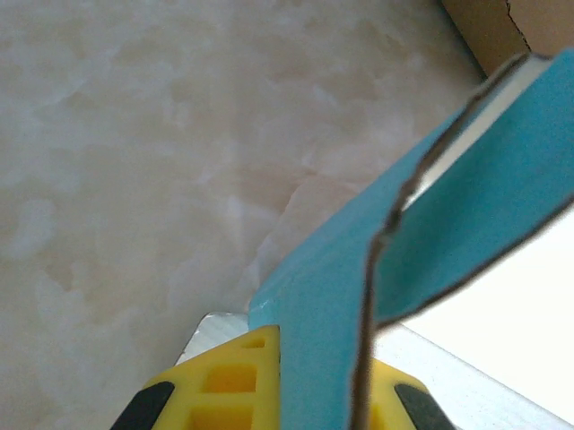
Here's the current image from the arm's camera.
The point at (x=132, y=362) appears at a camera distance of 0.135 m.
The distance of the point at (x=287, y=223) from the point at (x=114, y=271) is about 0.079 m.
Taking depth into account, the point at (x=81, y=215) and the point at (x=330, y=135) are 0.129 m apart.
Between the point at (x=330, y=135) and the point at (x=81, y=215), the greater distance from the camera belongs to the point at (x=330, y=135).
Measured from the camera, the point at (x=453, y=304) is 0.176 m away.
